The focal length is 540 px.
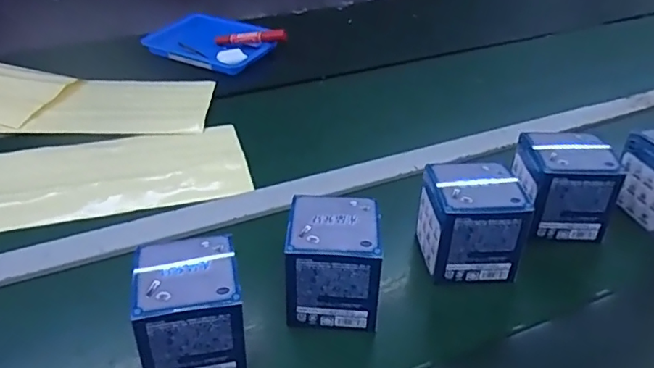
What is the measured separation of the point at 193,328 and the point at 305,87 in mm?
570

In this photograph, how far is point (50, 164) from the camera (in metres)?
0.690

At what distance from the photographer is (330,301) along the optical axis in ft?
1.579

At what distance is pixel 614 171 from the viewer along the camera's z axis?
567 millimetres

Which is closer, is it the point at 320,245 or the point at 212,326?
the point at 212,326

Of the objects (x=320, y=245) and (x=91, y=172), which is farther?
(x=91, y=172)

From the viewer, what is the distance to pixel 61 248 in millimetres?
568

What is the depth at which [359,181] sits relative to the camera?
699 mm

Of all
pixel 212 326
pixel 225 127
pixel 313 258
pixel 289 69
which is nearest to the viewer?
pixel 212 326

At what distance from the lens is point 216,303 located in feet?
1.337

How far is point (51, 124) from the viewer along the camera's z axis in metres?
0.749

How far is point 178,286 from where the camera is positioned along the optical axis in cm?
41.1

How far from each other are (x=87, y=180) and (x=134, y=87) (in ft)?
0.792

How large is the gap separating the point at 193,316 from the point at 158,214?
0.234 m

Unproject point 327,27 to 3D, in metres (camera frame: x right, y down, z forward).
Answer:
(0.000, -0.324, 1.091)

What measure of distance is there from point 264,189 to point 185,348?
28.3cm

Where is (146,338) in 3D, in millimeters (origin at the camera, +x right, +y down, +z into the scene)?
(-136, 115, 402)

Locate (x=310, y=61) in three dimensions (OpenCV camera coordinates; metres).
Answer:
(-0.030, -0.219, 0.947)

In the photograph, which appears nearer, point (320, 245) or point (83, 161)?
point (320, 245)

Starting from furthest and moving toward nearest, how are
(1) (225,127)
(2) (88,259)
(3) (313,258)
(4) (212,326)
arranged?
(1) (225,127) → (2) (88,259) → (3) (313,258) → (4) (212,326)

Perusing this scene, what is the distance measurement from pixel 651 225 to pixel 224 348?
0.493 metres

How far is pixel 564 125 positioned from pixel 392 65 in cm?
32.1

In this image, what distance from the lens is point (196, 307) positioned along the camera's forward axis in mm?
402
